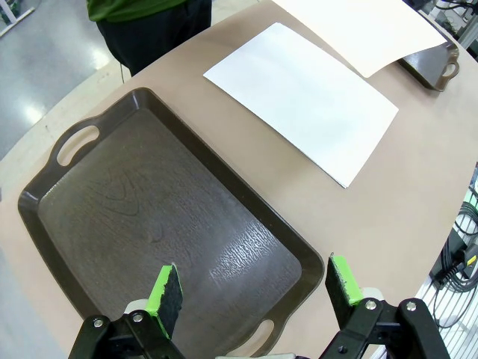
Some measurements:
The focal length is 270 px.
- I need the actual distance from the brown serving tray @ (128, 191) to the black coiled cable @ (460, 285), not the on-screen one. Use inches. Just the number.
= 29.7
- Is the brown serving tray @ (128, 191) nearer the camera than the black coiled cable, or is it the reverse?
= brown serving tray
